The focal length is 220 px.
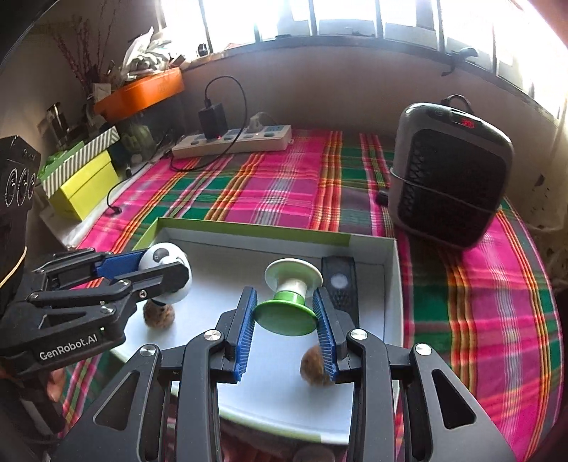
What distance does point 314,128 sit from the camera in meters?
0.440

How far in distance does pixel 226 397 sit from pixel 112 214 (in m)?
0.358

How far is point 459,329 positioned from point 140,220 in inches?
15.85

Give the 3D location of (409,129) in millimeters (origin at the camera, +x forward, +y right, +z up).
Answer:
(140, 103, 88)

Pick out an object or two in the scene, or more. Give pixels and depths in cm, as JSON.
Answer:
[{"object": "panda toy", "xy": [164, 257], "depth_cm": 13.6}, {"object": "green-and-white spool", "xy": [289, 295], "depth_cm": 10.7}, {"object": "orange tray", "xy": [141, 92], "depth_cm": 33.3}, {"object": "walnut", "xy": [159, 314], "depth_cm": 14.6}, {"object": "grey heater", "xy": [447, 174], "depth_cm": 13.6}]

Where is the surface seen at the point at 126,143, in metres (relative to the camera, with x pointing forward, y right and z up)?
(0.446, -0.426, 0.260)

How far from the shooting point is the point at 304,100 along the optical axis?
41.3 centimetres

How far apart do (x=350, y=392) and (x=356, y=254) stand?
11.0 centimetres

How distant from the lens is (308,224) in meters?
0.227

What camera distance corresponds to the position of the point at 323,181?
281 millimetres

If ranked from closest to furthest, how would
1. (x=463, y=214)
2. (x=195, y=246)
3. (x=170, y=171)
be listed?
(x=463, y=214) → (x=195, y=246) → (x=170, y=171)

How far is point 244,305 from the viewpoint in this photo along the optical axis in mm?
99

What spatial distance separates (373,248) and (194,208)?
0.222 meters

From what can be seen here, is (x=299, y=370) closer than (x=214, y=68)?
Yes

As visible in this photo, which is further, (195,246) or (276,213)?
(276,213)

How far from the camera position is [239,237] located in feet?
0.658

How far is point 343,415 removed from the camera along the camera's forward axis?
0.104 m

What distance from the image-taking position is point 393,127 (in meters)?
0.382
